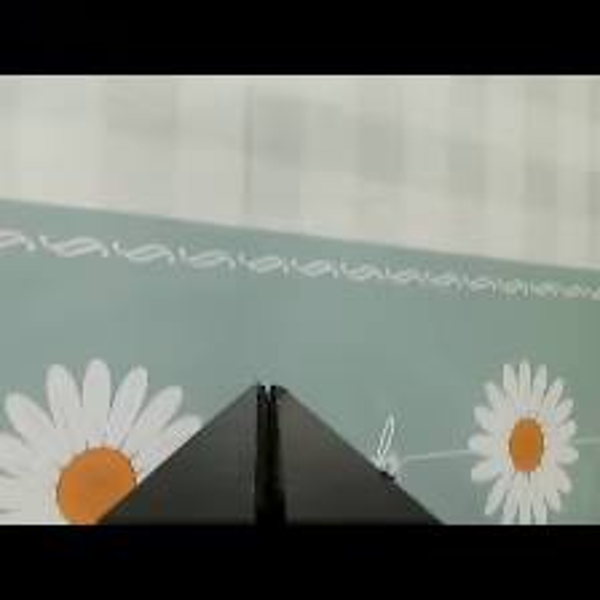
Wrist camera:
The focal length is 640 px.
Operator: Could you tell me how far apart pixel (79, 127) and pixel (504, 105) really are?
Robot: They're about 314 millimeters apart.
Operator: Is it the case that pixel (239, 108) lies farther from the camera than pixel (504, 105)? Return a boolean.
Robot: False
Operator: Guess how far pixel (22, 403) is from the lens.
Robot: Around 292 millimeters.
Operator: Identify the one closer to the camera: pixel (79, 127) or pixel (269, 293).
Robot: That's pixel (79, 127).
